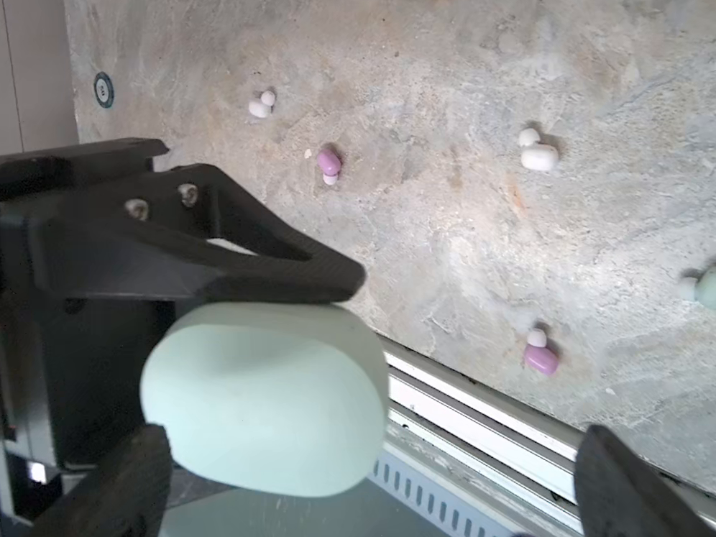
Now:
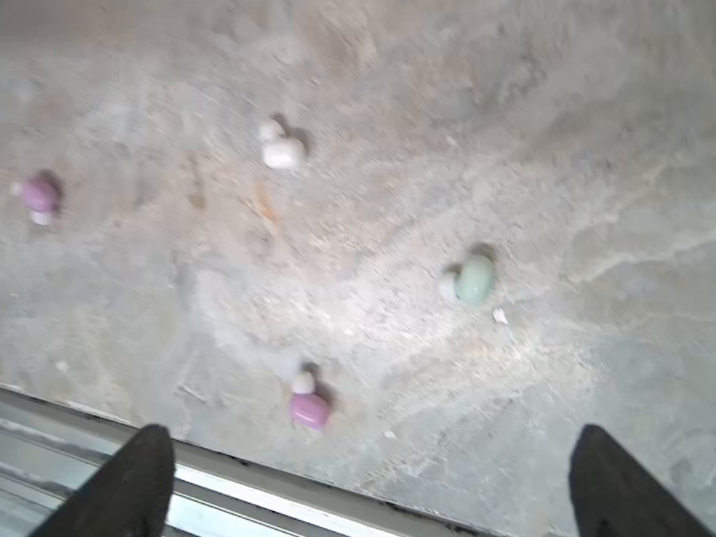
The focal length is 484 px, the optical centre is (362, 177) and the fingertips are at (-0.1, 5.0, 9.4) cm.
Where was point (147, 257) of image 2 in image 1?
[409, 220]
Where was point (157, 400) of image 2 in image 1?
[410, 324]
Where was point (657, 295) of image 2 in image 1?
out of view
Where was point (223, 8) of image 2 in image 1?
[491, 27]
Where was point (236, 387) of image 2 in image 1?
[476, 328]
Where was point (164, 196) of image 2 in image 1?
[426, 175]
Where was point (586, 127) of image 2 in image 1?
out of view
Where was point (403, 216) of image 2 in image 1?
[647, 222]
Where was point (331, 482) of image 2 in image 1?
[551, 413]
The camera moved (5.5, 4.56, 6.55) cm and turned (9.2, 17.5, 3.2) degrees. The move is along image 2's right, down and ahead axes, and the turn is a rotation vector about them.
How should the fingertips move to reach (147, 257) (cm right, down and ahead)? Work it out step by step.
Match in image 1: (409, 220)
Lens distortion: small
With the camera's turn undone = (409, 220) rotated by (-9.2, -17.5, -3.2) degrees = (263, 304)
Parallax in x = 263 - 147 = 116 px
Pixels from centre = 263 - 362 = -99 px
Depth = (focal length · move right - pixels from centre · move ahead) / parallax = (484 · 5.5 - (-99) · 6.55) / 116 = (2662 - (-648.45)) / 116 = 3310.45 / 116 = 28.5 cm
Right of the camera ≈ -12.6 cm
Down from the camera ≈ 4.3 cm
From the fingertips = (right, down, depth) - fingertips = (-12.6, 4.3, 28.5) - (-0.1, 5.0, 9.4) = (-12.5, -0.7, 19.1) cm
Would the fingertips close on that exact spot? no
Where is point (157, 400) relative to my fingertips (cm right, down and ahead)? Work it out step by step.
Match in image 1: (410, 324)
Lens distortion: small
With the camera's turn undone = (410, 324) rotated by (-9.2, -17.5, -3.2) degrees = (270, 419)
Parallax in x = 270 - 157 = 113 px
Pixels from centre = 270 - 362 = -92 px
Depth = (focal length · move right - pixels from centre · move ahead) / parallax = (484 · 5.5 - (-92) · 6.55) / 113 = (2662 - (-602.6)) / 113 = 3264.6 / 113 = 28.9 cm
Right of the camera ≈ -12.1 cm
Down from the camera ≈ 12.3 cm
From the fingertips = (right, down, depth) - fingertips = (-12.1, 12.3, 28.9) - (-0.1, 5.0, 9.4) = (-12.0, 7.3, 19.5) cm
Would the fingertips close on that exact spot? no
